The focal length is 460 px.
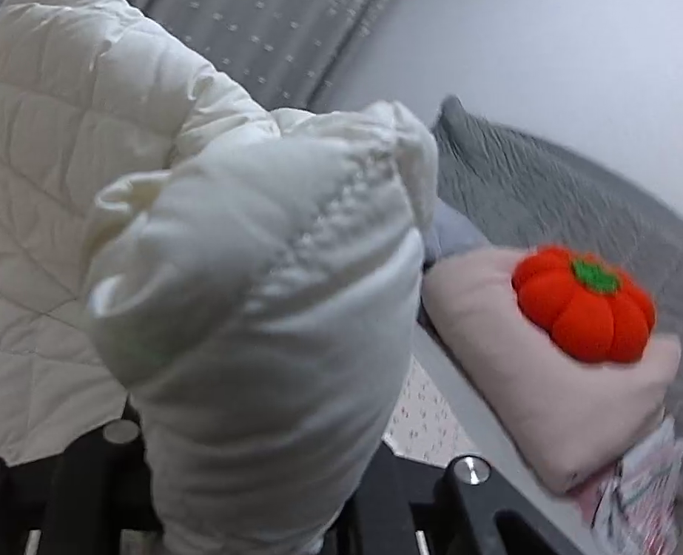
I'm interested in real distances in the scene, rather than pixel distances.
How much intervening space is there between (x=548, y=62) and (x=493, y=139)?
620 millimetres

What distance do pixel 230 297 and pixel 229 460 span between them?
0.024m

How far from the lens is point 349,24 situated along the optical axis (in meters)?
2.347

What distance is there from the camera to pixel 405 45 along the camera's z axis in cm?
230.6

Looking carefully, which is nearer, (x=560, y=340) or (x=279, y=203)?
(x=279, y=203)

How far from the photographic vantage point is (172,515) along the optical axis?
62 millimetres

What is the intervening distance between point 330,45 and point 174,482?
267.2 cm

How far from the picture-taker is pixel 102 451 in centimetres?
6.8

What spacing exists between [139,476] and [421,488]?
51 mm

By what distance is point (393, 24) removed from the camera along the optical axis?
7.843 feet

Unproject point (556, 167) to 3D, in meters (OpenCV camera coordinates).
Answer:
(0.711, -0.326, 1.334)

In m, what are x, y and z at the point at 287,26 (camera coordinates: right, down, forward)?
(-0.236, -1.358, 2.211)

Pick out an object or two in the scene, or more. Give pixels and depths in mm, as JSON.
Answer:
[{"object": "orange pumpkin plush", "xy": [585, 314], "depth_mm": 771}, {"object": "white quilted puffer jacket", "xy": [245, 296], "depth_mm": 51}, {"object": "pink pillow", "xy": [541, 384], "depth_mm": 764}, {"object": "grey quilt", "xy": [615, 222], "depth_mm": 1188}]

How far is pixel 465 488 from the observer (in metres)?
0.073

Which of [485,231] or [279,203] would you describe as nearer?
[279,203]

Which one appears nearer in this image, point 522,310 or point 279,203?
point 279,203

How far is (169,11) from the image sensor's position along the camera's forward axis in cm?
188.8

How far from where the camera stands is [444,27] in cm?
214.2
